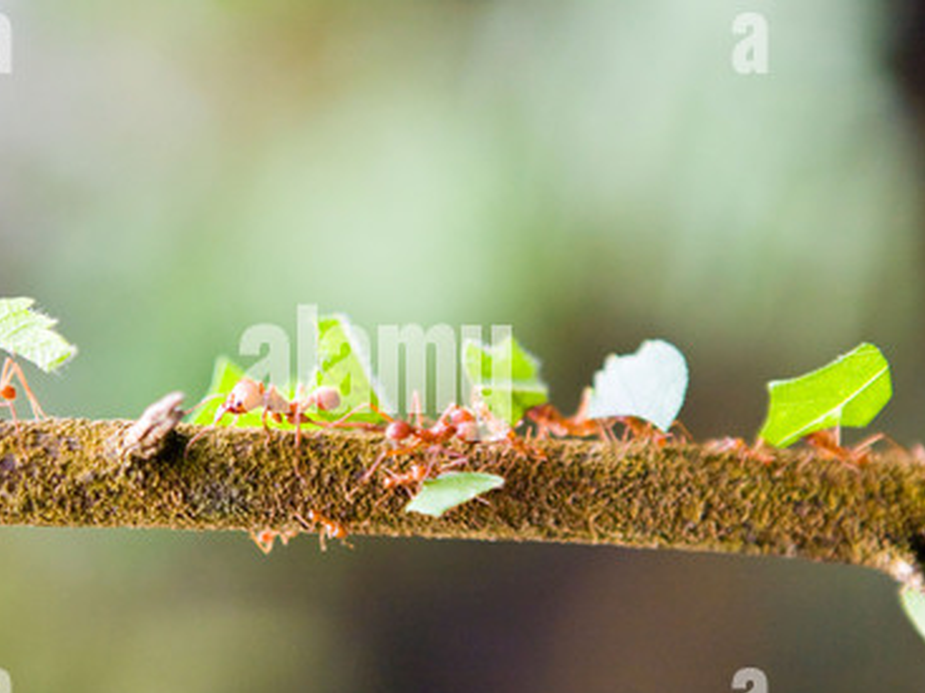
**Question:** Find the distance between the red ant located at (273,404) and the camera.
**Answer:** Roughly 0.113 meters

**Question:** Is the ant located at (596,427) nearer than 0.06 meters to the camera or not? Return a boolean.
**Answer:** False

**Question:** Can you tell how far pixel (659,371) is from the camera?
**Answer:** Roughly 0.114 meters

